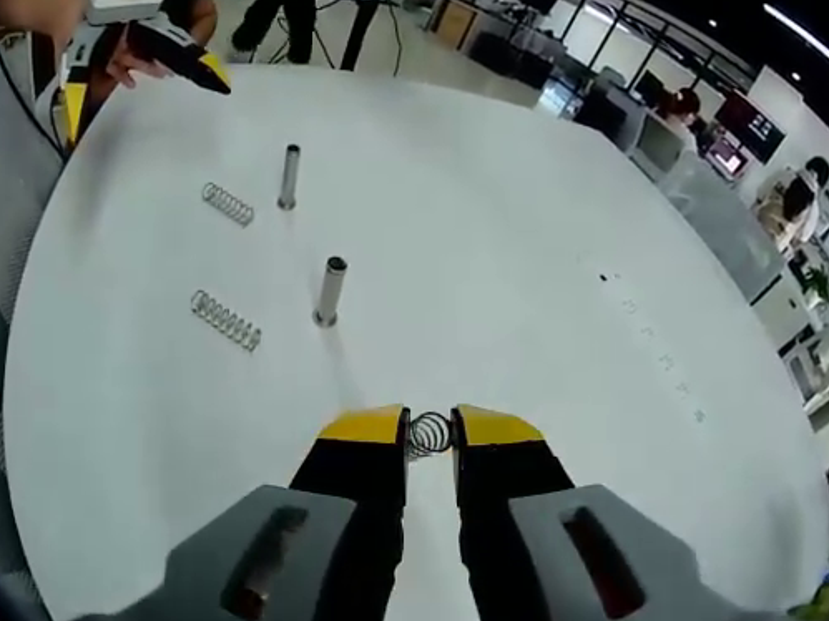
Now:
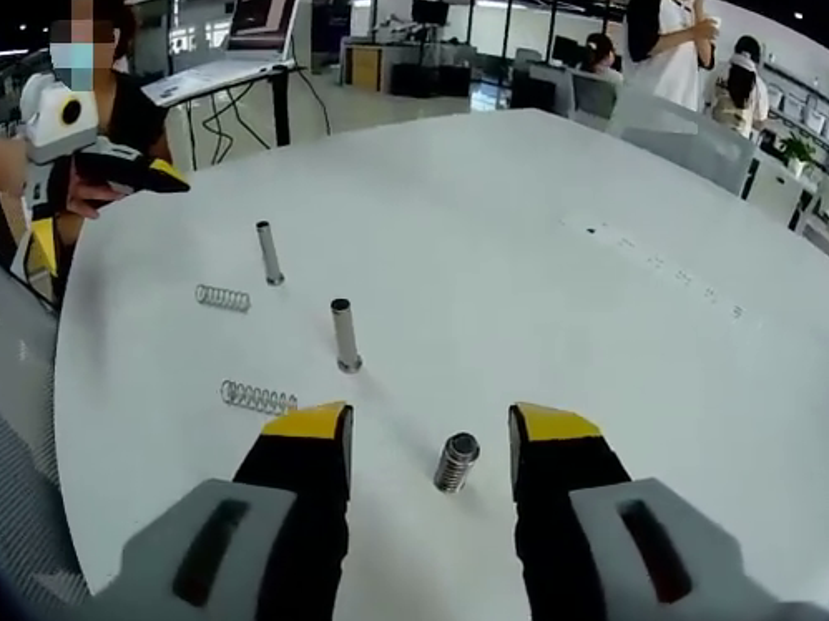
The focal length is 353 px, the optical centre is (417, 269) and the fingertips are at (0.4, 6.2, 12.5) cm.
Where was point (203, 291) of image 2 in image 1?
[211, 190]
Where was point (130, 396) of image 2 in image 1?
[103, 272]
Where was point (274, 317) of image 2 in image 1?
[270, 242]
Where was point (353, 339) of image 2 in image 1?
[336, 297]
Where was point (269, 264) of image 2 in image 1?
[286, 187]
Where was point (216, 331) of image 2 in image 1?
[210, 235]
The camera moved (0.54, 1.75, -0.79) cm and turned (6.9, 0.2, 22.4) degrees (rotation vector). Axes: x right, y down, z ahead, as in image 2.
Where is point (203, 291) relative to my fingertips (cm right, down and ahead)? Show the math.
Match in image 1: (211, 190)
Lens distortion: too large to triangulate
Depth by eye ≈ 28.7 cm
Right of the camera ≈ -20.1 cm
Down from the camera ≈ 2.1 cm
From the fingertips = (right, down, depth) - fingertips = (-20.1, 2.1, 28.7) - (0.4, 6.2, 12.5) = (-20.5, -4.1, 16.2) cm
Between the fingers? no
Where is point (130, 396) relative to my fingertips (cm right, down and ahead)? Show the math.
Match in image 1: (103, 272)
Lens distortion: noticeable, but triangulation still works here
Without the rotation = (103, 272) rotated by (-6.9, -0.2, -22.4) degrees = (126, 438)
Parallax in y = 438 - 396 = 42 px
Pixels from centre = 438 - 269 = 169 px
Depth = (focal length × move down - pixels from centre × move ahead) / parallax = (353 × 1.75 - 169 × (-0.79)) / 42 = (617.75 - (-133.51)) / 42 = 751.26 / 42 = 17.9 cm
Right of the camera ≈ -20.9 cm
Down from the camera ≈ 9.2 cm
From the fingertips = (right, down, depth) - fingertips = (-20.9, 9.2, 17.9) - (0.4, 6.2, 12.5) = (-21.3, 3.0, 5.4) cm
Between the fingers? no
